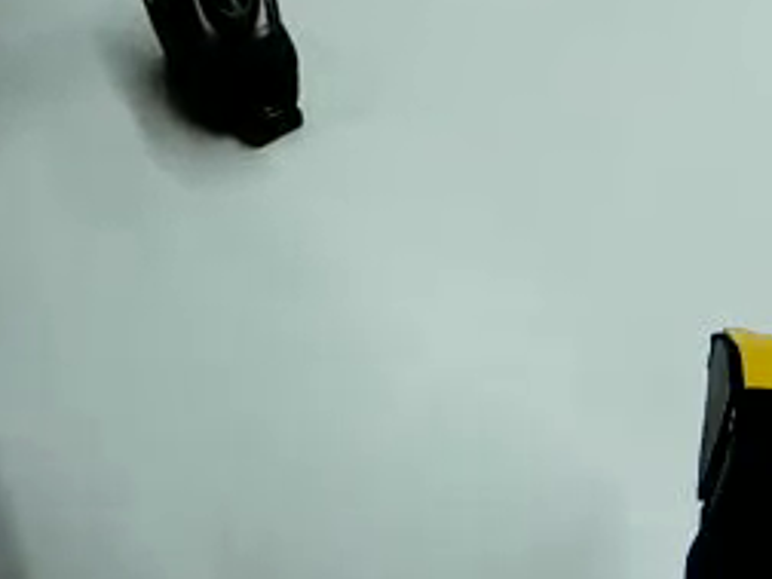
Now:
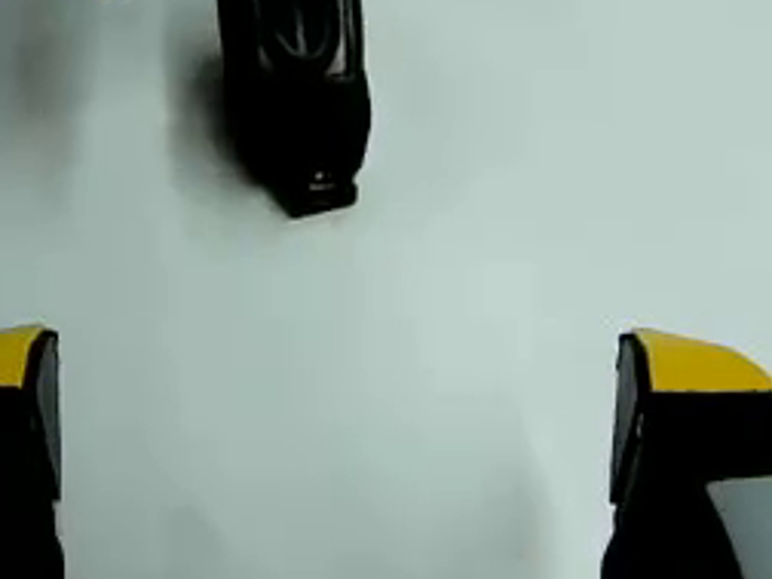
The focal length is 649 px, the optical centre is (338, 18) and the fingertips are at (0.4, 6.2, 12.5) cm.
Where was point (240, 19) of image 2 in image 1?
[175, 2]
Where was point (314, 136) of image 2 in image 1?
[253, 82]
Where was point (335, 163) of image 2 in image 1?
[278, 97]
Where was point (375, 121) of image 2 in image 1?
[300, 58]
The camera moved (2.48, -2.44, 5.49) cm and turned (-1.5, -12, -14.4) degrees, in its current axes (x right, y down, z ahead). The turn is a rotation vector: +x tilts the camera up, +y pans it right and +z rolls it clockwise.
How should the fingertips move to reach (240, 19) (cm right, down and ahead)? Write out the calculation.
In image 1: (175, 2)
Lens distortion: small
With the camera's turn undone = (175, 2) rotated by (1.5, 12, 14.4) degrees = (324, -36)
Shift in x = 324 - 240 = 84 px
Pixels from centre = 324 - 338 = -14 px
Depth = (focal length * move right - pixels from centre * move ahead) / shift = (649 * 2.48 - (-14) * 5.49) / 84 = (1609.52 - (-76.86)) / 84 = 1686.38 / 84 = 20.1 cm
Right of the camera = (x - centre x) * depth / focal length = (240 - 338) * 20.1 / 649 = -3.0 cm
Down from the camera = (y - centre y) * depth / focal length = (19 - 18) * 20.1 / 649 = 0.0 cm
Offset = (right, down, depth) - fingertips = (-3.0, 0.0, 20.1) - (0.4, 6.2, 12.5) = (-3.4, -6.2, 7.6) cm
Between the fingers? no
